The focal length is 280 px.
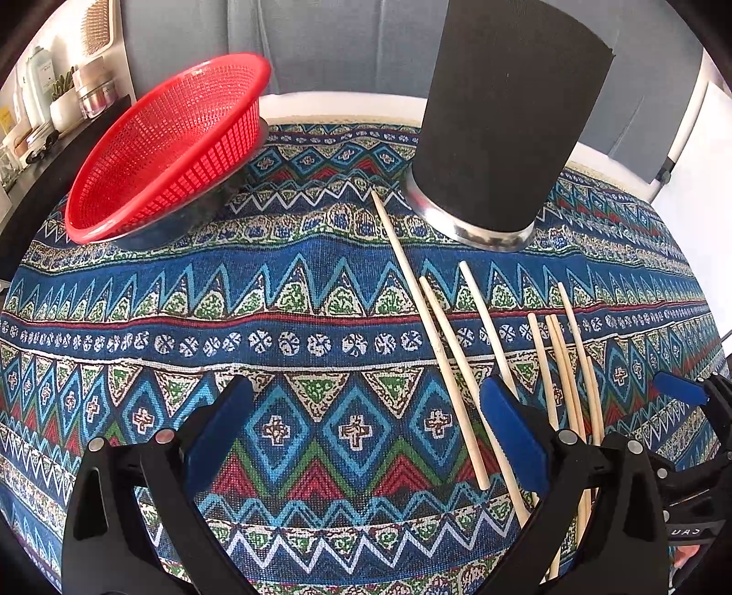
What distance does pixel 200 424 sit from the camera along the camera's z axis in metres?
0.07

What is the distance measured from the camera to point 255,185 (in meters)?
0.20

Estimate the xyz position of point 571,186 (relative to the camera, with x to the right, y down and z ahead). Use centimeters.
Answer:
(26.6, -14.3, 26.9)

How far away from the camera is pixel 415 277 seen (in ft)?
0.53

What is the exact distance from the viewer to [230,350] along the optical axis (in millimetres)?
125

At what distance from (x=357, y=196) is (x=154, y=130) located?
0.688 feet

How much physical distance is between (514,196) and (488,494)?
0.17 meters

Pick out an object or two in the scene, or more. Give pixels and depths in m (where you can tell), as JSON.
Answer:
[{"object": "tall black cylindrical holder", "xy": [508, 115], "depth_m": 0.111}, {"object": "patterned tablecloth", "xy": [229, 298], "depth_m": 0.143}, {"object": "red mesh basket", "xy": [169, 151]}]

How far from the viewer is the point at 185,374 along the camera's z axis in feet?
0.38

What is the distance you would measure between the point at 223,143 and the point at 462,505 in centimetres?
20.9

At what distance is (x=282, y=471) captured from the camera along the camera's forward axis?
100 mm

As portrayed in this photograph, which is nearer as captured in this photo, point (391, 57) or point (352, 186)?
point (352, 186)

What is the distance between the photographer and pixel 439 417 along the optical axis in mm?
119

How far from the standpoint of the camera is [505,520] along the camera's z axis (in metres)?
0.09

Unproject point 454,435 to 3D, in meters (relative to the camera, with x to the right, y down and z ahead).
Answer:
(0.041, 0.064, 0.115)

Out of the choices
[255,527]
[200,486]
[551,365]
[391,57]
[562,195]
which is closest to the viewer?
[200,486]

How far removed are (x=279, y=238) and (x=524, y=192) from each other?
0.521 feet

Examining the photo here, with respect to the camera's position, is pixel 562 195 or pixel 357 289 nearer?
pixel 357 289
